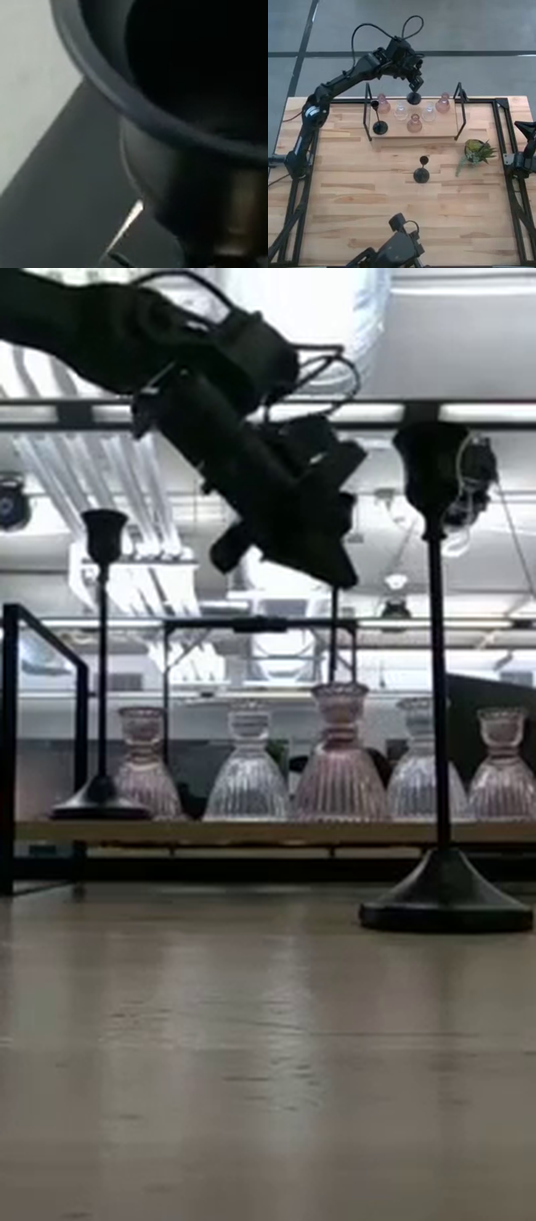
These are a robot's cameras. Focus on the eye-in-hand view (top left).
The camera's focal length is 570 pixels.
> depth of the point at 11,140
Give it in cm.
138.9 cm
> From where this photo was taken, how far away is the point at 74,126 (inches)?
31.8 in
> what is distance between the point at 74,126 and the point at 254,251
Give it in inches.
29.3 in
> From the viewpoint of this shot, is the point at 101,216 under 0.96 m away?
Yep
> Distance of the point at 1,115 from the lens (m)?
1.424 m
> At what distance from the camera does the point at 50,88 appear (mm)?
1459 mm
